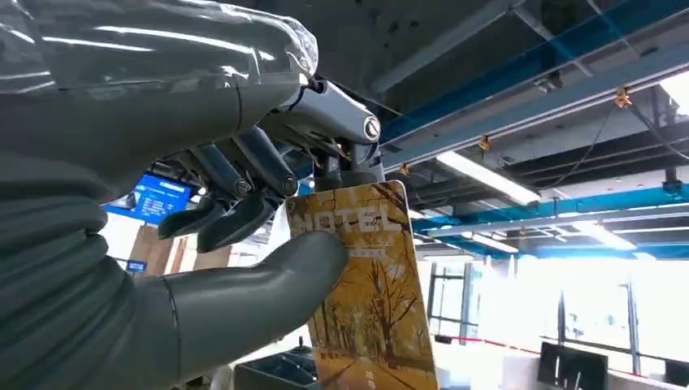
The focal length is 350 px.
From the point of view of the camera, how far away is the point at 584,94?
81.87 inches

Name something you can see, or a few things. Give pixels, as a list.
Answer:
- card (369,293)
